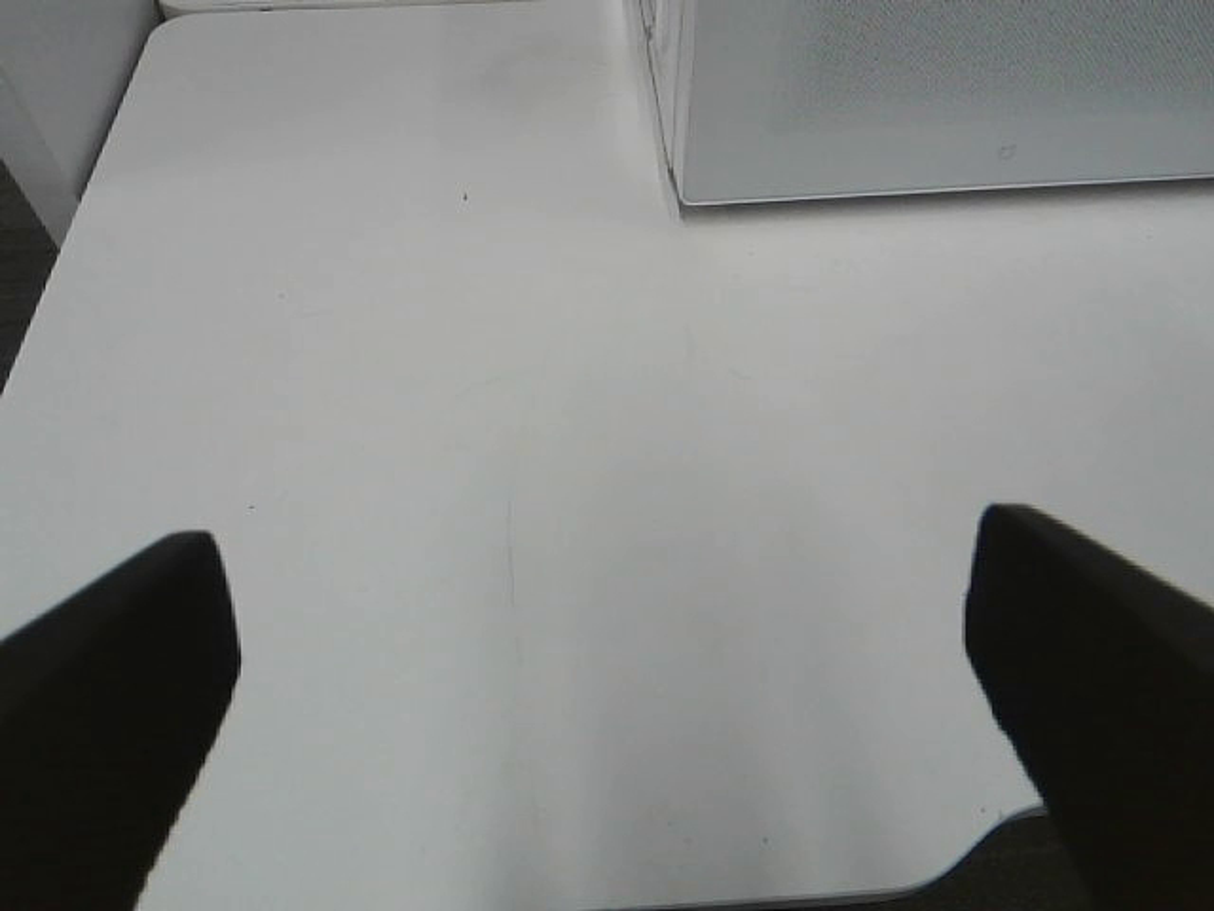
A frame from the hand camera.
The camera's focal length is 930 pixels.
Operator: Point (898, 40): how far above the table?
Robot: Approximately 4.2 inches
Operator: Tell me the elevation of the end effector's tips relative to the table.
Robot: Approximately 9.4 inches
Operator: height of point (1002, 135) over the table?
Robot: Approximately 1.9 inches
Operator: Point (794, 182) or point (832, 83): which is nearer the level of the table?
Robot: Point (794, 182)
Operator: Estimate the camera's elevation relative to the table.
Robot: Approximately 13.9 inches
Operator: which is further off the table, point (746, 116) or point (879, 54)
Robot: Point (879, 54)
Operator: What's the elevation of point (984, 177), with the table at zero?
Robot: Approximately 0.7 inches
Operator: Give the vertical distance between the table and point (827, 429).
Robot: Approximately 0.0 inches
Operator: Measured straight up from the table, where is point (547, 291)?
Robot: Approximately 0.0 inches
